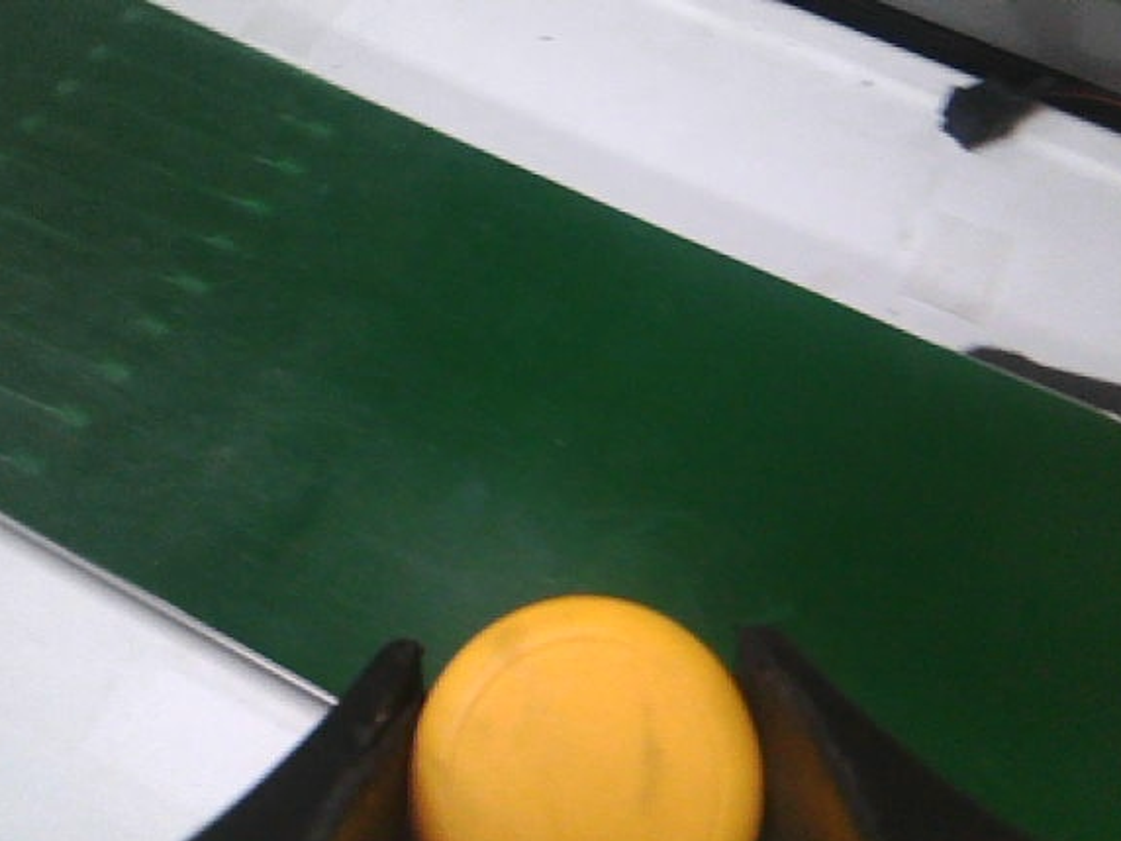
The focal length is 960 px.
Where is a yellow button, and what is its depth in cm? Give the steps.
Location: (588, 759)
Opposite edges: (414, 768), (759, 768)
Size in the image = 759 - 414 = 345 px
Physical size ≈ 3.5 cm
Distance from the camera = focal length * physical size / size in the image = 960 * 3.5 / 345 = 9.7 cm
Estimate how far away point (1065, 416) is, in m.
0.244
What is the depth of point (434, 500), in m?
0.233
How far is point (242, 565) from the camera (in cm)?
22.5
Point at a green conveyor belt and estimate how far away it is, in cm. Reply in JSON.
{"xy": [340, 381], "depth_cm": 24.5}
